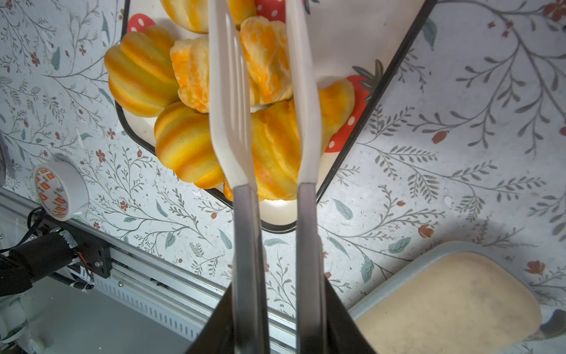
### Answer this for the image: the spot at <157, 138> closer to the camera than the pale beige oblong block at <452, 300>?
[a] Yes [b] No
b

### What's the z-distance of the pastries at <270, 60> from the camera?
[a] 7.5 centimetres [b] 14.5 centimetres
b

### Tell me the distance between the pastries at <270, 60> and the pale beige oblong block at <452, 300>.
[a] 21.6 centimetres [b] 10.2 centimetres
a

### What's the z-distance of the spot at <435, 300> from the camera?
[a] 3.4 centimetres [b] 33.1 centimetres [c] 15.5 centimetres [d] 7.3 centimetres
c

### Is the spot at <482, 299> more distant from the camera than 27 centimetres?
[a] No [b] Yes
a

